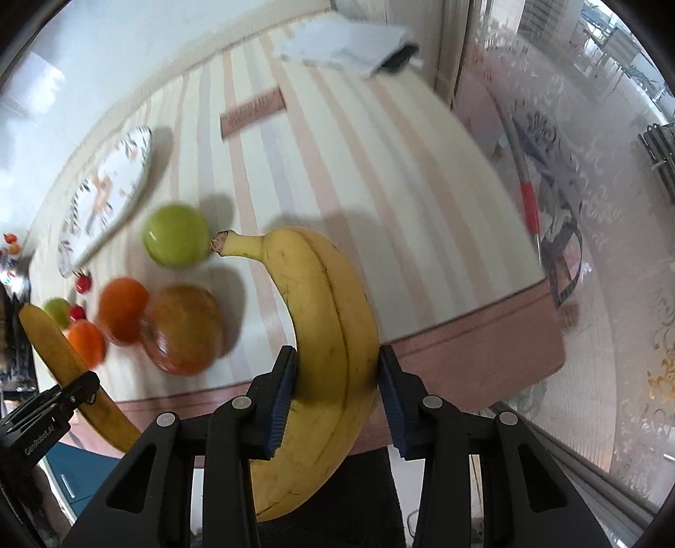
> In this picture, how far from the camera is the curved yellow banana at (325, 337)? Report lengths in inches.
4.1 inches.
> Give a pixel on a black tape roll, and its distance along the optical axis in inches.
Not in view.
